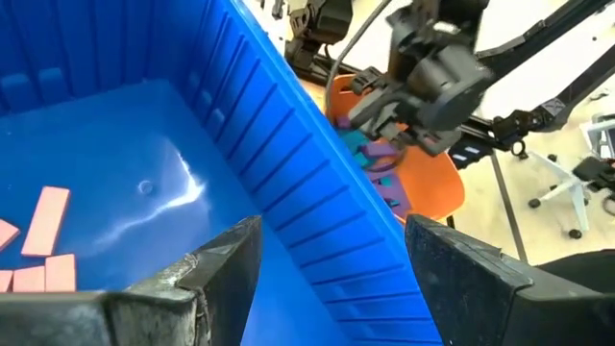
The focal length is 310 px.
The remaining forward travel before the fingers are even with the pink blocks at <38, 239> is 7.3 inches.
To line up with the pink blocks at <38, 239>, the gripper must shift left.
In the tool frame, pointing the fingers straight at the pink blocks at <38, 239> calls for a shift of 11.7 inches left and 4.7 inches down.
